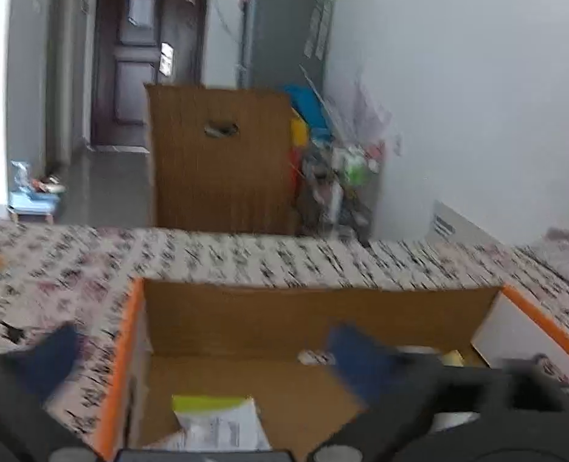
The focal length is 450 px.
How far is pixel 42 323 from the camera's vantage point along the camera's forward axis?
34.7cm

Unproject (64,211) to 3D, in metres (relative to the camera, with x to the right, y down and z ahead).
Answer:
(-1.353, -0.114, 2.584)

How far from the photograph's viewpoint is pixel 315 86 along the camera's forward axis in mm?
2947

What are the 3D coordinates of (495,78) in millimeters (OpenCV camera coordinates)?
(672, -458, 1253)

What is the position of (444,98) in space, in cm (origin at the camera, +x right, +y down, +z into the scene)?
(60.0, -47.2, 155.5)

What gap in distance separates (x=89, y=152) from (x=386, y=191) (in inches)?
125.44

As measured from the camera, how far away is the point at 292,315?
1.157 ft

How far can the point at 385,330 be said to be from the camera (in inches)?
14.84

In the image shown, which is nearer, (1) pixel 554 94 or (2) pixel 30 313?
(2) pixel 30 313

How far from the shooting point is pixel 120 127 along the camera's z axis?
4334 millimetres

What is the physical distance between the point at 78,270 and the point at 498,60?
4.294 ft

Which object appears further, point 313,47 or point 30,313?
point 313,47

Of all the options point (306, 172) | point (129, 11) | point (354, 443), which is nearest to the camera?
point (354, 443)

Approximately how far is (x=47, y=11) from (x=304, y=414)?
3357mm

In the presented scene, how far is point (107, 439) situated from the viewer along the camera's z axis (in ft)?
0.56

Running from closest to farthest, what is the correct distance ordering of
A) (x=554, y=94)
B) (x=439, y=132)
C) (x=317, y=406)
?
(x=317, y=406)
(x=554, y=94)
(x=439, y=132)

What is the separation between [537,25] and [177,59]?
12.793 feet

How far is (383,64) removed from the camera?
2.06 m

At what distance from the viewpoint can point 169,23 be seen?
4147 mm

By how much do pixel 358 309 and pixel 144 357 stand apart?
171 mm

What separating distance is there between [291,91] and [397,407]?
2721mm

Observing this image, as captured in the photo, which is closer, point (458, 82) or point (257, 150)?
point (257, 150)

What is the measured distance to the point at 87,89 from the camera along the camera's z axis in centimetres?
412.3
